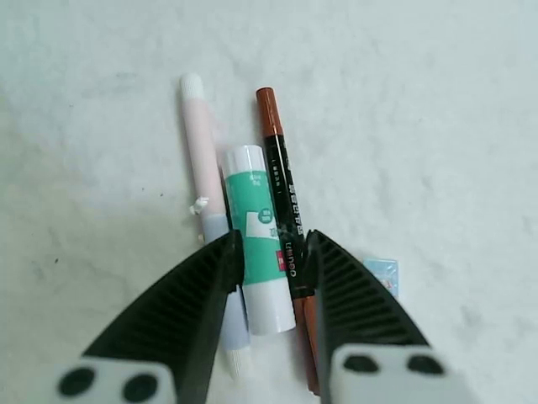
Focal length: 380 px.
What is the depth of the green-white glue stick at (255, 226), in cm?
16.8
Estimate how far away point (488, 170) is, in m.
0.19
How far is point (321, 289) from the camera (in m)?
0.10
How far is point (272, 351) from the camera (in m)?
0.17
